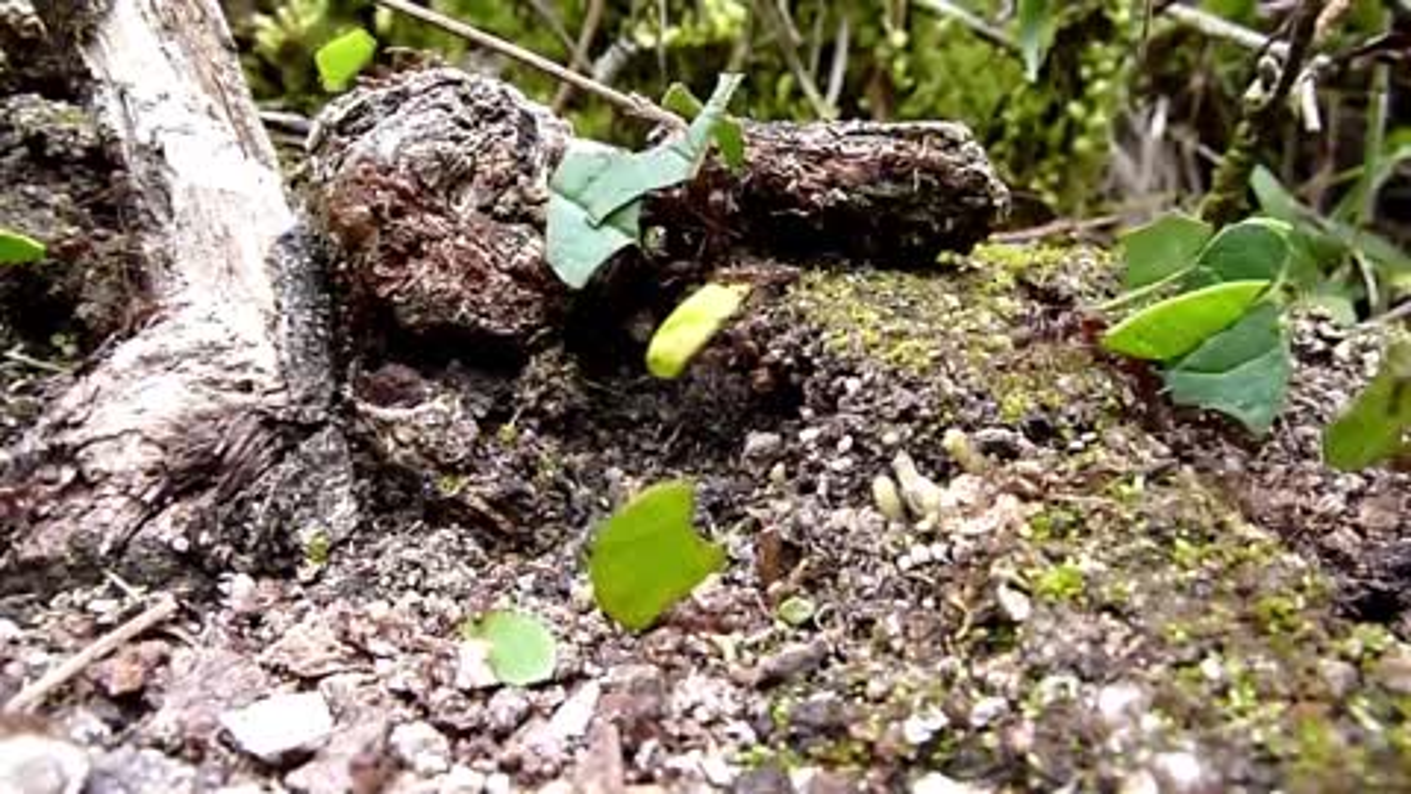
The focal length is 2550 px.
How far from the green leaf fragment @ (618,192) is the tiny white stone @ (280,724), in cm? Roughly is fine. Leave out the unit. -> 5
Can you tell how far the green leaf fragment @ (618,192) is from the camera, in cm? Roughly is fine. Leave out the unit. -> 21
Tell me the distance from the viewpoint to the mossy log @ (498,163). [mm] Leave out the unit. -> 220
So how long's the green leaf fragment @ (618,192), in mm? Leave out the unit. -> 22
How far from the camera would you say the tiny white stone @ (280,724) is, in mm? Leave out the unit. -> 185
